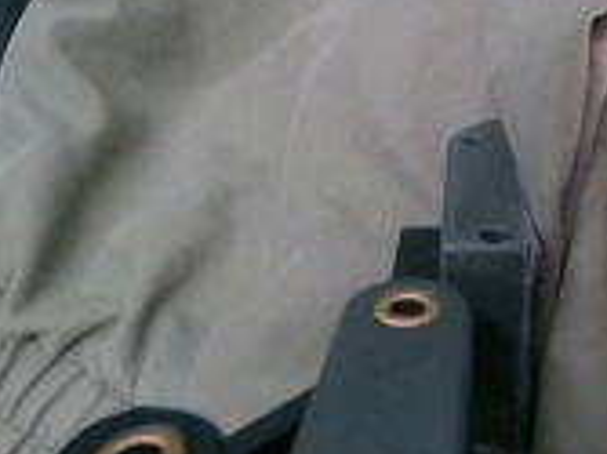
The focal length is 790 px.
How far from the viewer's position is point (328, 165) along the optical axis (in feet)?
0.439

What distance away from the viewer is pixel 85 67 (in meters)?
0.182

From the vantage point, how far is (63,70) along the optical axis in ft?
0.594

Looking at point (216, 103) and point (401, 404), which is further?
point (216, 103)

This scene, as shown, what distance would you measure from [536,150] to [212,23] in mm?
107

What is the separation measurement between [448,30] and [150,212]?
72 millimetres

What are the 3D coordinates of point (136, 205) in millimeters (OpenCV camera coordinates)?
(-33, -5, 172)

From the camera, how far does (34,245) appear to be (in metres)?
0.173

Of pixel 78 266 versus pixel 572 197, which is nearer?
pixel 572 197

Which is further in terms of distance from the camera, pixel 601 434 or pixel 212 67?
pixel 212 67

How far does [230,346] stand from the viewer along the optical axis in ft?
0.397

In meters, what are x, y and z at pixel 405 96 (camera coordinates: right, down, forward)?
(0.017, -0.021, 0.128)

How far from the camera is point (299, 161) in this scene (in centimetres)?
13.9

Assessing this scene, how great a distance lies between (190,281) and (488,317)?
8.2cm

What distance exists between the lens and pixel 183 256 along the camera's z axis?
0.152 meters

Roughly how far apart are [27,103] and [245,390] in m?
0.101

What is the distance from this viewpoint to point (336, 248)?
0.400 ft
